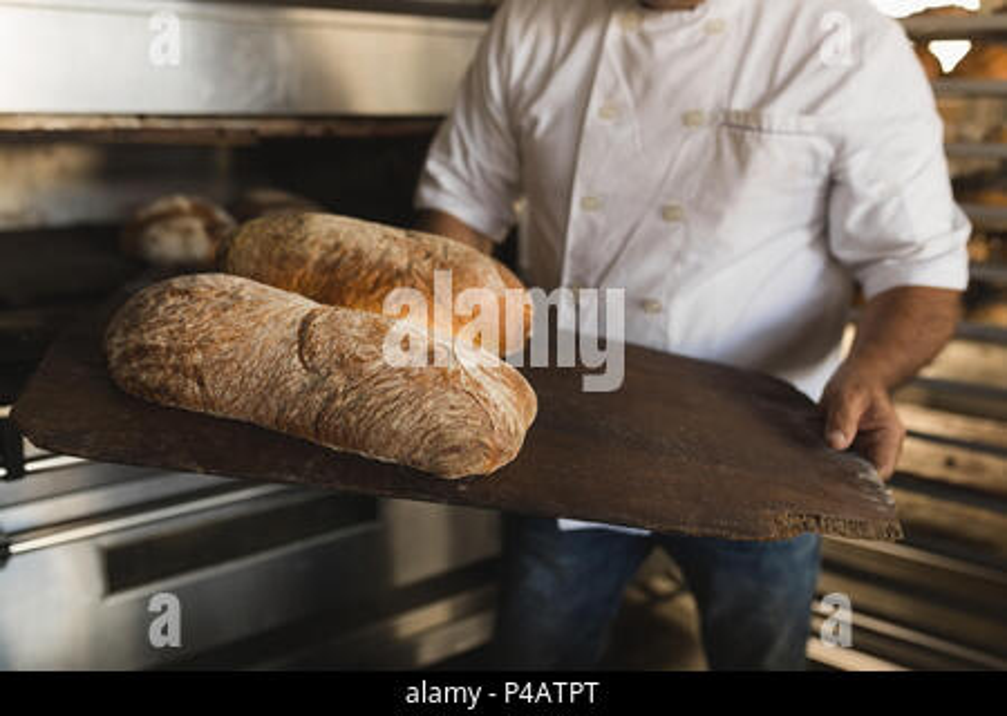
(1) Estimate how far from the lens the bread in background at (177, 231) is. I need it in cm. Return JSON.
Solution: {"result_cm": 158}
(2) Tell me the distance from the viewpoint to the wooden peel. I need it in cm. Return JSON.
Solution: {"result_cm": 111}
